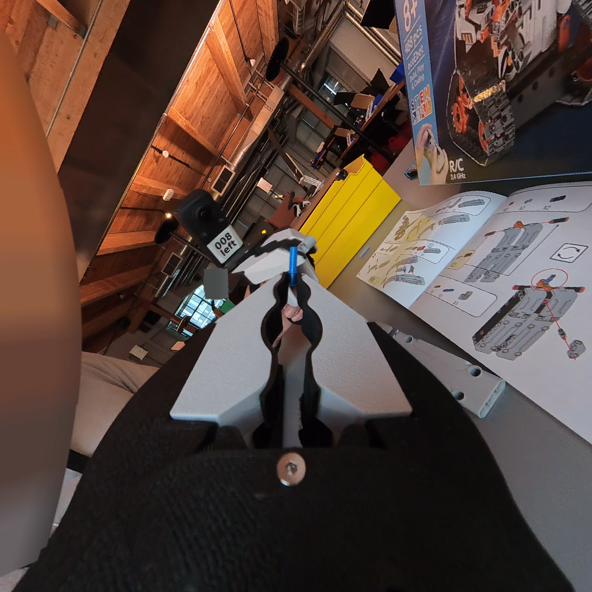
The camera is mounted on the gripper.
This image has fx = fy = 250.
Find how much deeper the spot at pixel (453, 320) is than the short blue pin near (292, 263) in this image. 3.2 cm.
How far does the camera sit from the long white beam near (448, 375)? 14.9 cm.
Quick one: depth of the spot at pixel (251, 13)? 445.5 cm.
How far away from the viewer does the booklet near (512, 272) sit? 15.9 cm.
